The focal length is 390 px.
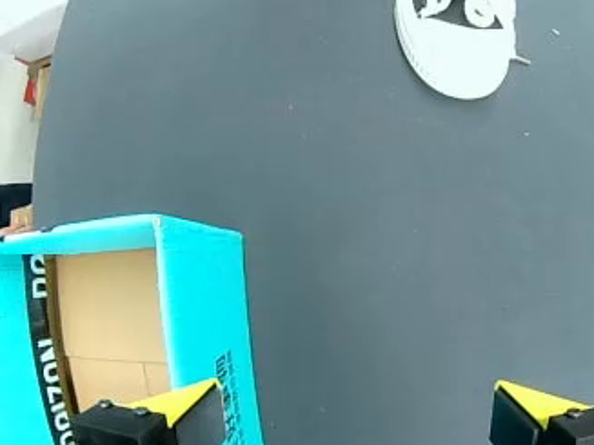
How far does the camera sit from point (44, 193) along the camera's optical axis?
0.37m

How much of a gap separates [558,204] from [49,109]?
553 mm

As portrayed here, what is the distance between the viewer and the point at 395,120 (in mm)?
317

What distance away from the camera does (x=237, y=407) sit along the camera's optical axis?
0.26m

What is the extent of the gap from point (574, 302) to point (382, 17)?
328 millimetres

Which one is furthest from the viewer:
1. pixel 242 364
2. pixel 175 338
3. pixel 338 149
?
pixel 338 149

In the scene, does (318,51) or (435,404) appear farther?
(318,51)

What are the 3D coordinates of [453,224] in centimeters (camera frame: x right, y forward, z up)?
(13.0, 30.4, 0.0)

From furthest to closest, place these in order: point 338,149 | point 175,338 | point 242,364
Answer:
1. point 338,149
2. point 242,364
3. point 175,338

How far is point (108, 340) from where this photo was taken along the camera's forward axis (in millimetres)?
334

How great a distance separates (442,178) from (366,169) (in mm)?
66

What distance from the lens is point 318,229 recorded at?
0.32 m

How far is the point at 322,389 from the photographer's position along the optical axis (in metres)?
0.31

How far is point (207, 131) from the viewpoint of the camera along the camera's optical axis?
1.120 feet

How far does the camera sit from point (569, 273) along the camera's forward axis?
0.28 m

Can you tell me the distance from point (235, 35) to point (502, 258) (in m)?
0.33

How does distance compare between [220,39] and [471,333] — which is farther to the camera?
[220,39]

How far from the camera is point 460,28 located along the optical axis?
0.26 metres

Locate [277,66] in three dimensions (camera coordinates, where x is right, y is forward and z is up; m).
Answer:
(-0.022, 0.336, 0.145)

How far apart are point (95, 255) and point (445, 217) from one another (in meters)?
0.33

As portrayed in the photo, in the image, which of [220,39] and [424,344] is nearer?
[424,344]

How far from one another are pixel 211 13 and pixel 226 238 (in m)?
0.24

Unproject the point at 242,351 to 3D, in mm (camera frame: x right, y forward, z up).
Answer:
(-46, 294, -102)
